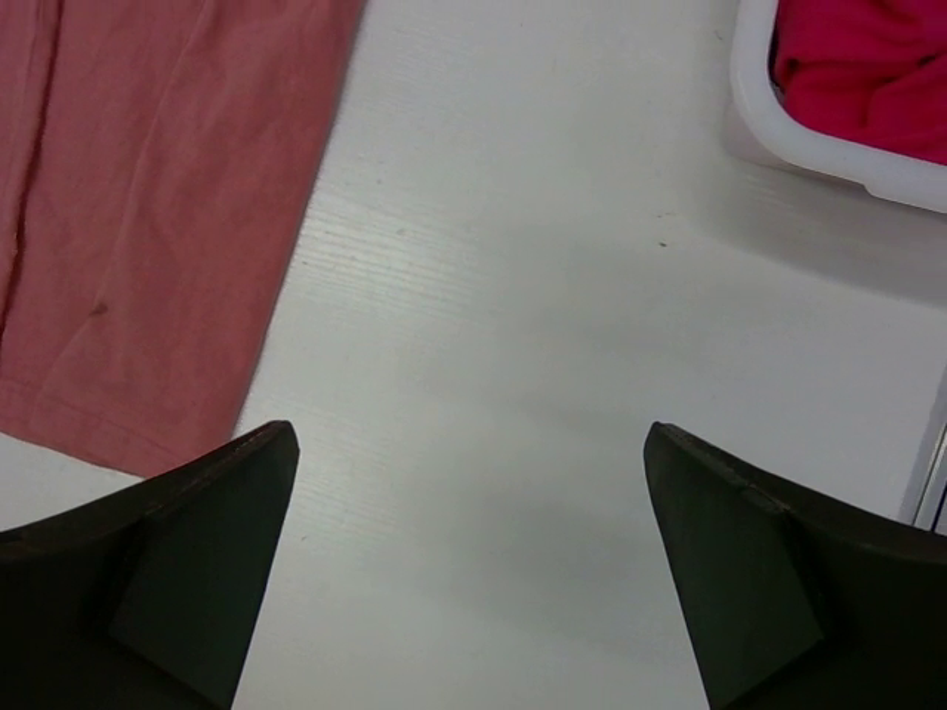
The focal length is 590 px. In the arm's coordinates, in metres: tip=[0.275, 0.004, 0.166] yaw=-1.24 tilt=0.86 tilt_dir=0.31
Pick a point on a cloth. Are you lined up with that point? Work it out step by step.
Cloth: pixel (166, 124)
Spot straight below the gripper: (465, 391)
Error right in the image ≈ -0.157 m
Error up in the image ≈ 0.142 m
Image right, in the arm's axes = (cos(yaw), sin(yaw)) = (cos(-1.24), sin(-1.24)) = (0.325, -0.946)
Image up, in the arm's axes = (-sin(yaw), cos(yaw)) = (0.946, 0.325)
Move = error right × image right + error up × image up = -0.157 × (0.325, -0.946) + 0.142 × (0.946, 0.325) = (0.083, 0.195) m
Target = tip + move = (0.275, 0.004) + (0.083, 0.195) = (0.358, 0.199) m
Distance to move = √(0.083² + 0.195²) = 0.212 m
Lined up (within 0.02 m)? 0.212 ≥ 0.02, so no
